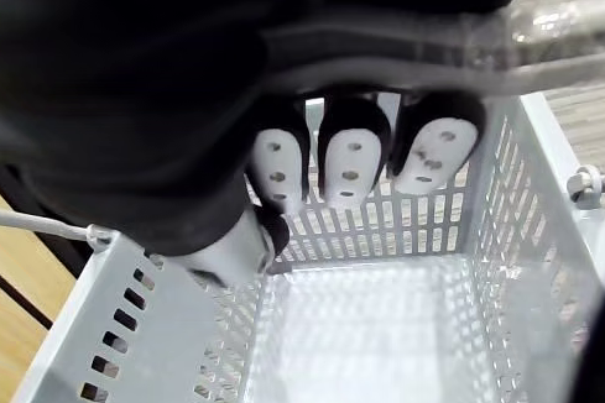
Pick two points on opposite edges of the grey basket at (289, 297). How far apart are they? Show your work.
Real size: about 23.1 cm
Endpoints: (71, 297), (600, 297)
Size in the image = 600 - 71 = 529 px
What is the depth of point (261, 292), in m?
0.389
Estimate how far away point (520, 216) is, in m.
0.188
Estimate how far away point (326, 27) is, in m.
0.062
